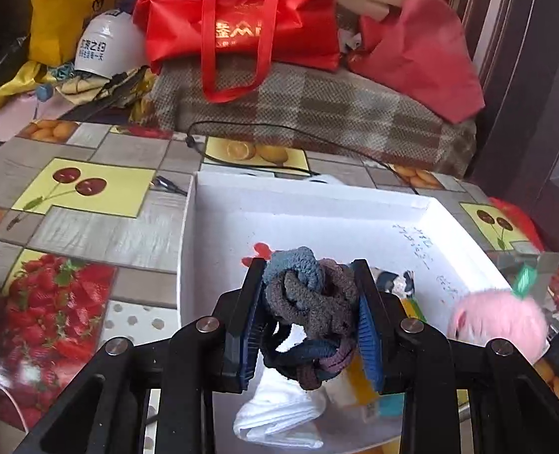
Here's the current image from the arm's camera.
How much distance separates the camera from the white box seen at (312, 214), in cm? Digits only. 33
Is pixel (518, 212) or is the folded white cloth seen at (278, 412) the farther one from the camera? pixel (518, 212)
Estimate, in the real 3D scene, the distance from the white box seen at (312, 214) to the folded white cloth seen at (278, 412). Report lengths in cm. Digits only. 23
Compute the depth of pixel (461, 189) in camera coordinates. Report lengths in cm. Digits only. 50
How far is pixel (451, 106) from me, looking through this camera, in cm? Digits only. 51
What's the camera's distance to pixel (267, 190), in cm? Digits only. 30
